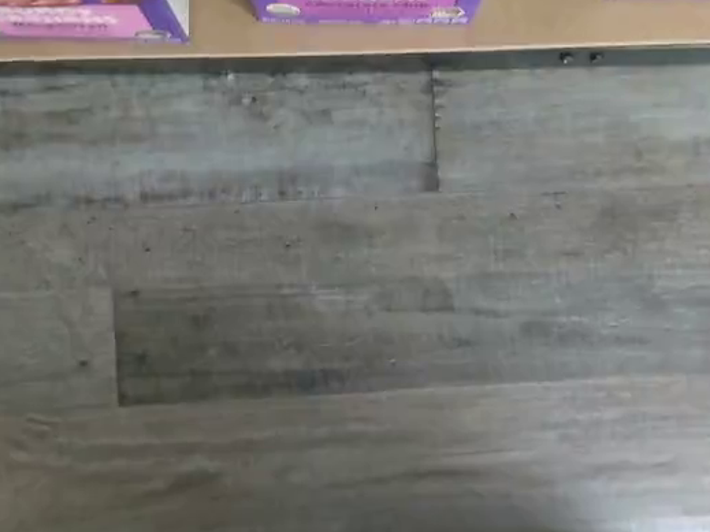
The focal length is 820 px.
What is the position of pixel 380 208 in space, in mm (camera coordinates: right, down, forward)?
(19, -42, 607)

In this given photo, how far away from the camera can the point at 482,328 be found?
23.74 inches

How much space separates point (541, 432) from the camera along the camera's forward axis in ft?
1.97

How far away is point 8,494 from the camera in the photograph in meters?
0.59

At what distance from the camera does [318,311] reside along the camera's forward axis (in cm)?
60.1

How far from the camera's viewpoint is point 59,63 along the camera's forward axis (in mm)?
604

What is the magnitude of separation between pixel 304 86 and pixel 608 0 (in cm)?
21.6

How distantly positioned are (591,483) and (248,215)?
31.7cm

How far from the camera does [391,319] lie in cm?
60.2

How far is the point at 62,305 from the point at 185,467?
14.7 cm

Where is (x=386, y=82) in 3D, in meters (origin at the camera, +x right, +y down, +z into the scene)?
(0.023, -0.135, 0.613)

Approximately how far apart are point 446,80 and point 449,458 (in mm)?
278

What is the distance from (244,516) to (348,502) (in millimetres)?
76

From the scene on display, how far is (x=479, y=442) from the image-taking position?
59.8 cm

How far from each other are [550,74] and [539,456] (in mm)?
280

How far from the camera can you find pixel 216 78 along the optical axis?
0.61 metres

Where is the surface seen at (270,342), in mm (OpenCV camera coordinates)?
(-62, 56, 600)

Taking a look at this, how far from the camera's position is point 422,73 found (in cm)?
61.4
